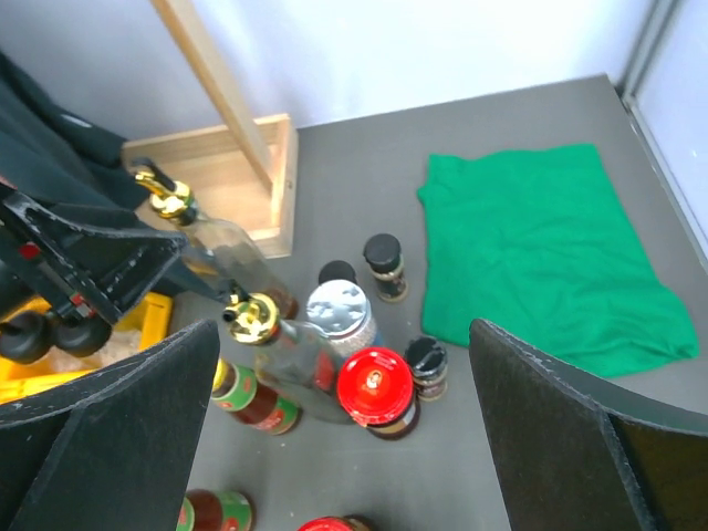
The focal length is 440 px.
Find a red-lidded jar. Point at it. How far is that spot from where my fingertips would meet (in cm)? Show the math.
Where the fingertips would meet: at (342, 328), depth: about 14.9 cm
Red-lidded jar: at (374, 386), depth: about 37.4 cm
Ahead = object depth - fingertip depth = 37.4 - 14.9 = 22.5 cm
Right of the fingertips: about 2.2 cm
Down from the fingertips: about 8.1 cm
Straight-line distance = sqrt(ahead^2 + right^2 + down^2) = sqrt(22.5^2 + 2.2^2 + 8.1^2) = 24.0 cm
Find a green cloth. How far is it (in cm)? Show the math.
Pixel: (537, 253)
Edge pixels: (428, 266), (647, 259)
Span in pixels = sqrt((647 - 428)^2 + (266 - 259)^2) = 219 px
Real span: about 25.8 cm
Depth = focal length * real span / span in pixels = 440 * 25.8 / 219 = 51.8 cm
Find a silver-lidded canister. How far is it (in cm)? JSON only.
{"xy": [337, 304], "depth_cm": 40.2}
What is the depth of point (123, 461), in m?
0.089
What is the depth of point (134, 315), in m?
0.589
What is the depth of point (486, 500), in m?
0.433
